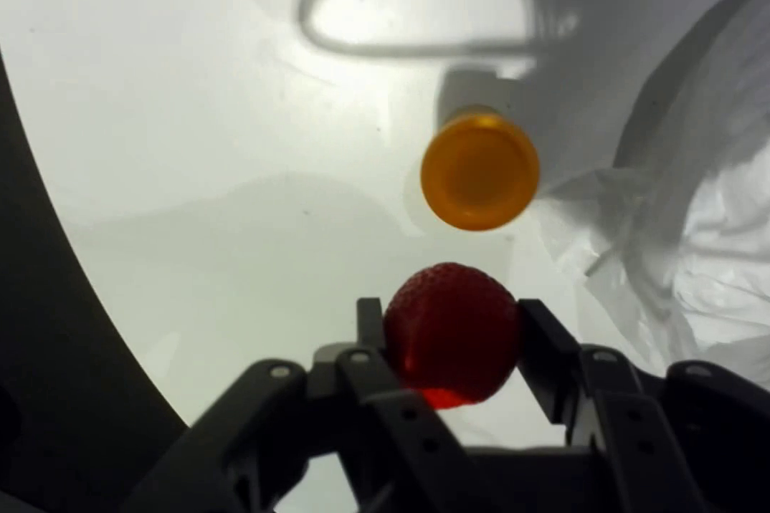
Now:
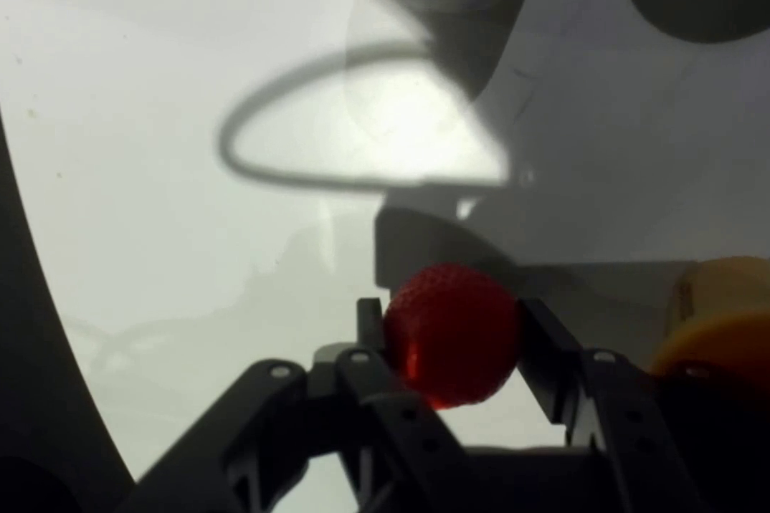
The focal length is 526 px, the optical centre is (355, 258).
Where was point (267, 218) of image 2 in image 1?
[200, 76]
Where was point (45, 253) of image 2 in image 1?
[24, 102]
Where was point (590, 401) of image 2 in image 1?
on the gripper
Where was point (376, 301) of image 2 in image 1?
on the gripper
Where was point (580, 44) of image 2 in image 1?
out of view
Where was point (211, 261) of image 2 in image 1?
[158, 109]
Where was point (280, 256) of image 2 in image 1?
[210, 105]
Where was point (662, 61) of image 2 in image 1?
out of view
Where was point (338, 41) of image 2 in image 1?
out of view
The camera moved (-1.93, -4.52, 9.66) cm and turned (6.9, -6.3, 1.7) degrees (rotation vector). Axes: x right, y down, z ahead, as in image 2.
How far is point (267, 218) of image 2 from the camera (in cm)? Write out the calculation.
Match in image 1: (200, 76)
Lens distortion: small
With the camera's turn undone = (200, 76) rotated by (-6.9, 6.3, -1.7) degrees = (261, 152)
Shift in y = 152 − 218 = -66 px
Pixels from centre = 152 − 258 = -106 px
Depth = (focal length × move down − pixels from centre × move ahead) / shift = (526 × (-4.52) − (-106) × 9.66) / (-66) = (-2377.52 − (-1023.96)) / (-66) = -1353.56 / (-66) = 20.5 cm
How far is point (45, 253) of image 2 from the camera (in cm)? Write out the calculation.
Match in image 1: (24, 102)
Lens distortion: small
With the camera's turn undone = (24, 102) rotated by (-6.9, 6.3, -1.7) degrees = (104, 184)
Shift in y = 184 − 253 = -69 px
Pixels from centre = 184 − 258 = -74 px
Depth = (focal length × move down − pixels from centre × move ahead) / shift = (526 × (-4.52) − (-74) × 9.66) / (-69) = (-2377.52 − (-714.84)) / (-69) = -1662.68 / (-69) = 24.1 cm
